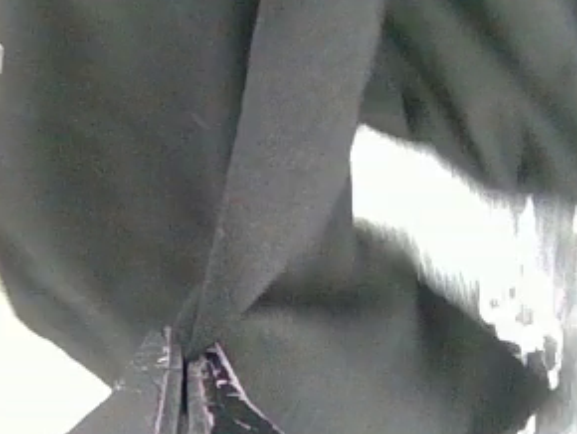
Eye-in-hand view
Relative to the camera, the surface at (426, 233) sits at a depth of 291 mm.
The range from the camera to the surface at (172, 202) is 275 mm.
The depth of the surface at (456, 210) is 291 mm.
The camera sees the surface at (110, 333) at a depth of 276 mm.
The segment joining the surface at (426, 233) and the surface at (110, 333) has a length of 121 mm.
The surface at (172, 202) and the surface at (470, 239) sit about 111 mm from each other.
